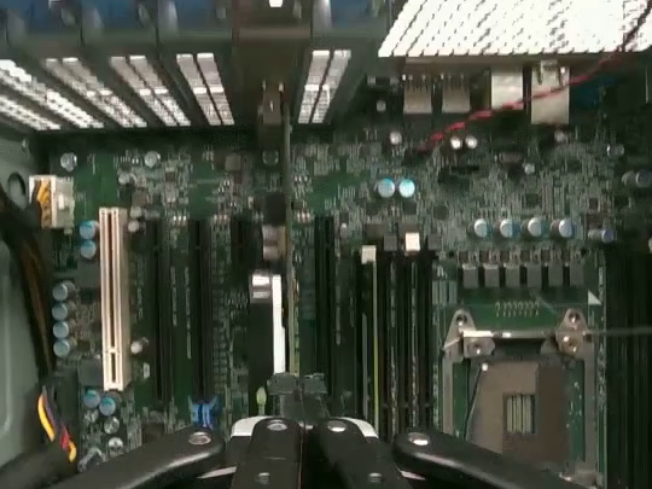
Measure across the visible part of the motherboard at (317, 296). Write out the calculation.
Actual size ≈ 27.1 cm
Opposite edges: (54, 286), (604, 307)
Apparent size = √((604 − 54)² + (307 − 286)²) = 550 px
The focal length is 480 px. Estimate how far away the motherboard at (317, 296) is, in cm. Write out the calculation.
Depth = focal length × actual size ÷ apparent size = 480 × 27.1 ÷ 550 = 23.7 cm
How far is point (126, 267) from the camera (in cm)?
23.0
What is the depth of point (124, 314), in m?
0.229
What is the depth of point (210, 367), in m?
0.233
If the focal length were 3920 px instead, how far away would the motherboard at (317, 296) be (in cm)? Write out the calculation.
Depth = focal length × actual size ÷ apparent size = 3920 × 27.1 ÷ 550 = 193.1 cm
